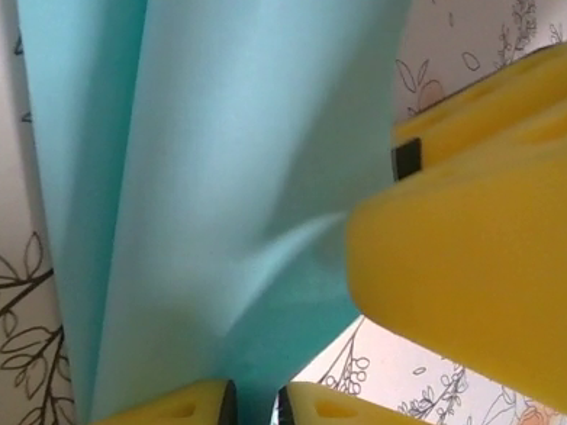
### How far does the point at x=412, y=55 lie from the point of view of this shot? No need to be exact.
Its depth is about 14 centimetres.

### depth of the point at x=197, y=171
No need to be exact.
About 8 centimetres from the camera.

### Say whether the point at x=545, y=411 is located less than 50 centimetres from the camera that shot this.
Yes

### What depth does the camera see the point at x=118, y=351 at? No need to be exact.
Depth: 8 centimetres.

